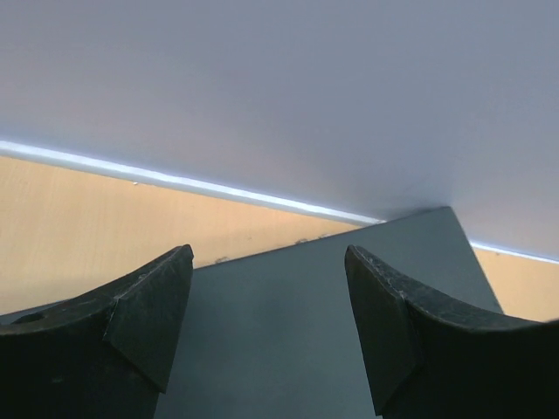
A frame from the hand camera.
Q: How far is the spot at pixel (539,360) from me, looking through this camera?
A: 4.4 cm
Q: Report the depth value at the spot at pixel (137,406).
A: 9.5 cm
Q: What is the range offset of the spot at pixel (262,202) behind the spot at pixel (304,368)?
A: 9.1 cm
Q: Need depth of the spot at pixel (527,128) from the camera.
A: 22.7 cm
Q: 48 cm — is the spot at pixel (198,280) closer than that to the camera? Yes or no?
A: yes
